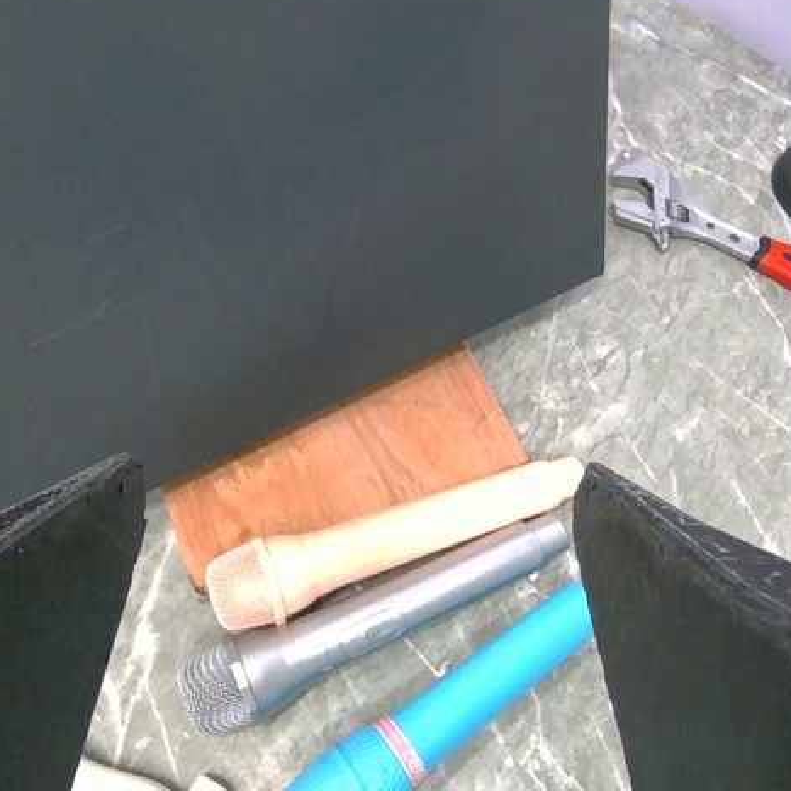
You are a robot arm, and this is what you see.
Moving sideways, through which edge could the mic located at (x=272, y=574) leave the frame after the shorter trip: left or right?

left

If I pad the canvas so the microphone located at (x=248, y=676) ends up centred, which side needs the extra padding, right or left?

left

